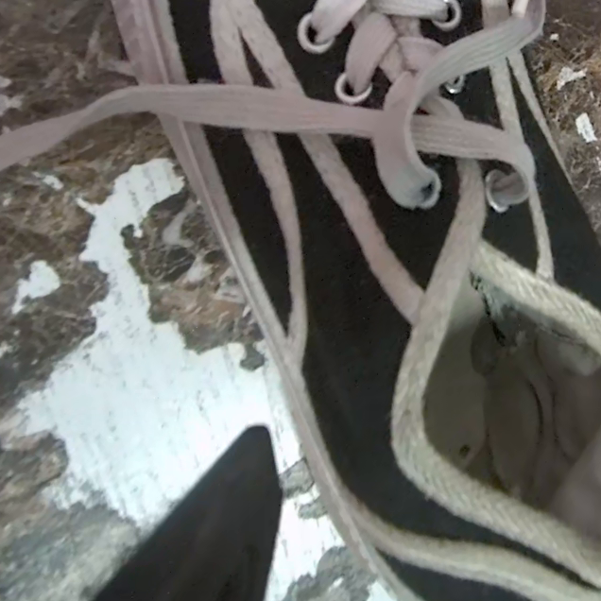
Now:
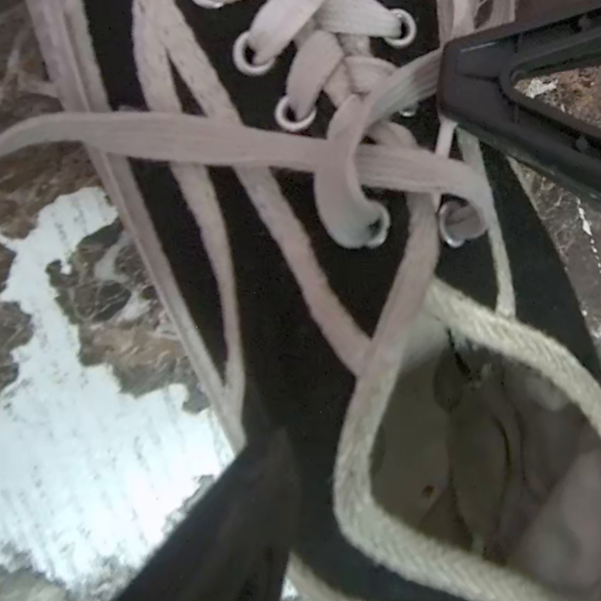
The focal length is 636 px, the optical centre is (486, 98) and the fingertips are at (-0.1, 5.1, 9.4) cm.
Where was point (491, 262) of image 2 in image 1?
[532, 228]
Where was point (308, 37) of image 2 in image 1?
[364, 18]
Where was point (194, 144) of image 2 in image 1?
[264, 113]
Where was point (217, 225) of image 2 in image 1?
[284, 187]
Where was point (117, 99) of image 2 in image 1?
[194, 73]
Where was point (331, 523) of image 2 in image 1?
[388, 457]
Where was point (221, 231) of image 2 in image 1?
[288, 193]
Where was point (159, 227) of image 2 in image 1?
[229, 189]
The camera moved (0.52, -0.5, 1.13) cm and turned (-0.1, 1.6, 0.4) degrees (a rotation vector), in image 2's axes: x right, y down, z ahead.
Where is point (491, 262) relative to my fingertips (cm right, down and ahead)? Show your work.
Match in image 1: (532, 228)
Lens distortion: small
Corrected for the turn = (532, 228) rotated by (0.1, -1.6, -0.4) degrees = (515, 226)
Shift in y = 226 - 262 = -36 px
Pixels from centre = 226 - 98 = 128 px
Depth = (focal length * move down - pixels from centre * move ahead) / shift = (636 * (-0.5) - 128 * 1.13) / (-36) = (-318 - 144.64) / (-36) = -462.64 / (-36) = 12.9 cm
Right of the camera ~ 0.1 cm
Down from the camera ~ 3.1 cm
From the fingertips = (right, down, depth) - fingertips = (0.1, 3.1, 12.9) - (-0.1, 5.1, 9.4) = (0.2, -2.0, 3.5) cm
Between the fingers? no
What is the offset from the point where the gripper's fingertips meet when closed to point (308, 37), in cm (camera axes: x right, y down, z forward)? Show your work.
Match in image 1: (364, 18)
Lens distortion: small
Corrected for the turn = (364, 18) rotated by (0.1, -1.6, -0.4) degrees = (345, 17)
Shift in x = 345 - 308 = 37 px
Pixels from centre = 345 - 486 = -141 px
Depth = (focal length * move right - pixels from centre * move ahead) / shift = (636 * 0.52 - (-141) * 1.13) / 37 = (330.72 - (-159.33)) / 37 = 490.05 / 37 = 13.2 cm
Right of the camera = (x - centre x) * depth / focal length = (308 - 486) * 13.2 / 636 = -3.7 cm
Down from the camera = (y - centre y) * depth / focal length = (37 - 98) * 13.2 / 636 = -1.3 cm
From the fingertips = (right, down, depth) - fingertips = (-3.7, -1.3, 13.2) - (-0.1, 5.1, 9.4) = (-3.6, -6.4, 3.8) cm
Between the fingers? no
